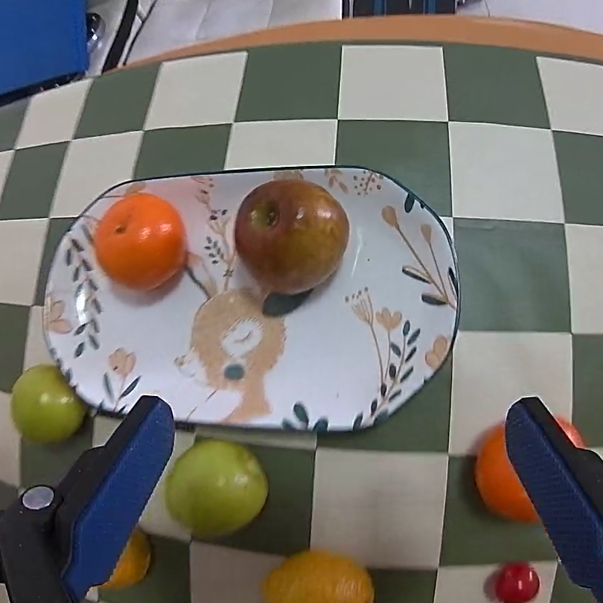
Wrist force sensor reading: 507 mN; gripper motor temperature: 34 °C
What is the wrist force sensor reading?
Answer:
507 mN
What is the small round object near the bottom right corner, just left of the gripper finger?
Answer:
A small red fruit
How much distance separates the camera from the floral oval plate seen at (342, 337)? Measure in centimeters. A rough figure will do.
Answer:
approx. 27 centimeters
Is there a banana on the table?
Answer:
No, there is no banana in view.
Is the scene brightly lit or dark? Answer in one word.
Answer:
Bright
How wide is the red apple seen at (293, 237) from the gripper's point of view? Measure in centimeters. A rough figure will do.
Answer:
approx. 6 centimeters
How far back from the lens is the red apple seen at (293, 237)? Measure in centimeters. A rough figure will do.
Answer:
approx. 23 centimeters
